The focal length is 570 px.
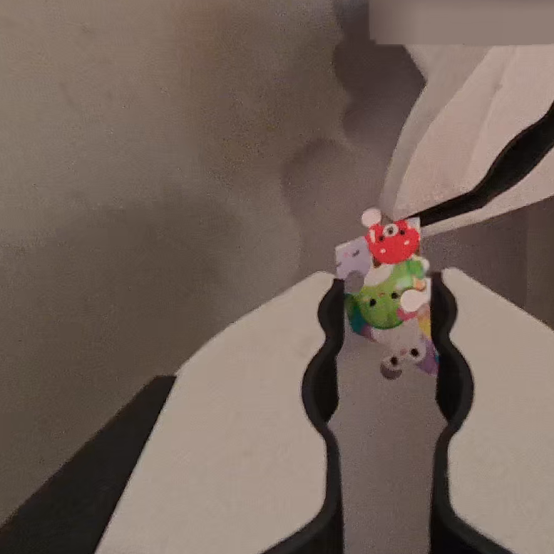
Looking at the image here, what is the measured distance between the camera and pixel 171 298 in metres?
0.190

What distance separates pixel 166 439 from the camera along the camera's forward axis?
8.5cm

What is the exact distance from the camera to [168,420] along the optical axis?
0.089m

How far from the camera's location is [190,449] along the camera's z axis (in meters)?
0.083

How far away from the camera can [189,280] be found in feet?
0.635
